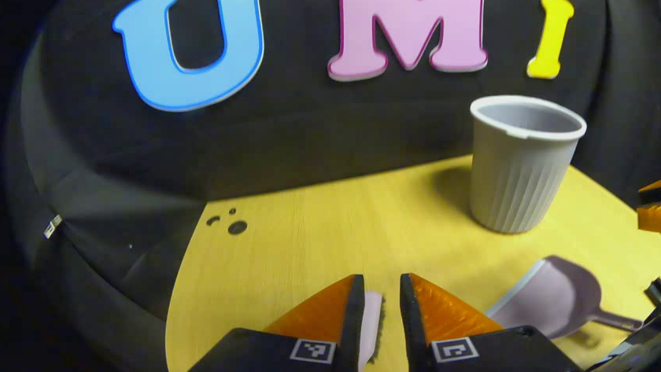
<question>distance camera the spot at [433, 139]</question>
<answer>roughly 0.51 metres</answer>
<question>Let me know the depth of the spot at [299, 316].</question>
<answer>roughly 0.10 metres</answer>
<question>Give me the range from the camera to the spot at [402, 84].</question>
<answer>roughly 0.42 metres</answer>
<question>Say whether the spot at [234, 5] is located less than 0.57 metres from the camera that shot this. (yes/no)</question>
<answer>yes</answer>
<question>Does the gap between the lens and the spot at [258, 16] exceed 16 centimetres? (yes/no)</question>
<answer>yes</answer>
